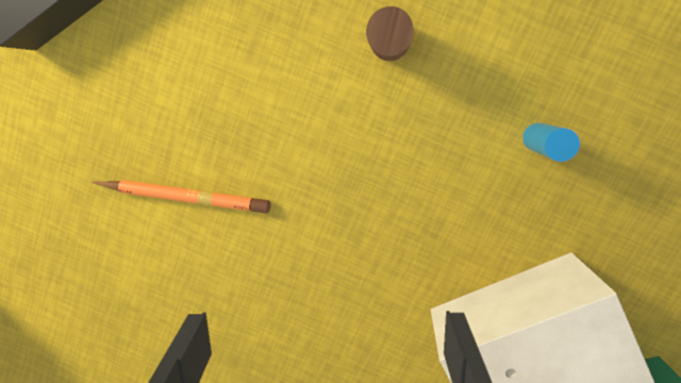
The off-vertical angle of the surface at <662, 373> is 0 deg.
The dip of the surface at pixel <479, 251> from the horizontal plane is 0 deg.
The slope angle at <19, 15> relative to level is 0 deg.
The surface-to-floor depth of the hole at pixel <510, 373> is 0.3 centimetres.
